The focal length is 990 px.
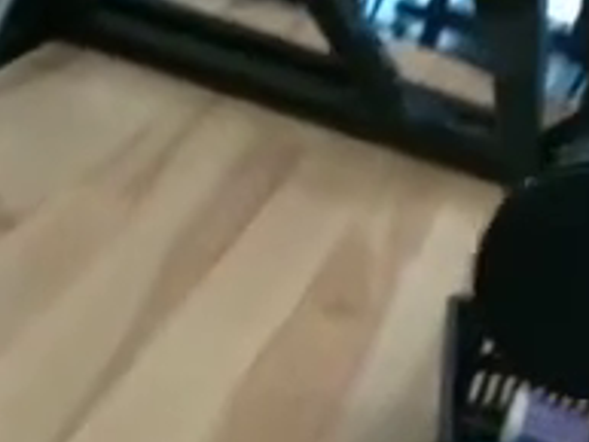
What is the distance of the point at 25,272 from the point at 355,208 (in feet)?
0.606

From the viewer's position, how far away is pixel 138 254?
49.7 centimetres

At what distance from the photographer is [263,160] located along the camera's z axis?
600 millimetres

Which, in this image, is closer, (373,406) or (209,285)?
(373,406)

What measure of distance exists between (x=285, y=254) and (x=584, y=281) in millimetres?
340

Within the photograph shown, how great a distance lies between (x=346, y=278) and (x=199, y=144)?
5.62 inches

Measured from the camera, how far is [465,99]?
0.678 meters

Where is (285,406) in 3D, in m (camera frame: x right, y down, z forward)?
(-0.003, 0.078, 0.418)

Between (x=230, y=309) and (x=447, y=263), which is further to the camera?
(x=447, y=263)

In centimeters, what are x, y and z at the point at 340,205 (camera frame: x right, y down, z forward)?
(2.7, -0.8, 57.0)

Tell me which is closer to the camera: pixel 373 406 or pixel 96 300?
pixel 373 406

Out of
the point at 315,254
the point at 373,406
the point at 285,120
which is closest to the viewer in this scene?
the point at 373,406

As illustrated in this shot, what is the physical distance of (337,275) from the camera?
50.8 cm

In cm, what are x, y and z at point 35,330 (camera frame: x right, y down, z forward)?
(-10.6, 4.7, 43.8)

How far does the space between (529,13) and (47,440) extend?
24.4cm

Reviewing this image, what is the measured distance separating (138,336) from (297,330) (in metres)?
0.071

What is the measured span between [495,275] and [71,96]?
0.477m

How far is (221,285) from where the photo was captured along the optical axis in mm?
487

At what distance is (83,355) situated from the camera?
42.9 cm

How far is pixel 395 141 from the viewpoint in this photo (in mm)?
640

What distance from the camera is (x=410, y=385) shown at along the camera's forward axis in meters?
0.443

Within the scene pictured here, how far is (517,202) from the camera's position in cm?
18.1

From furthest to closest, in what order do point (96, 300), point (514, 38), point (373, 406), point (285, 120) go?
point (285, 120) → point (96, 300) → point (373, 406) → point (514, 38)
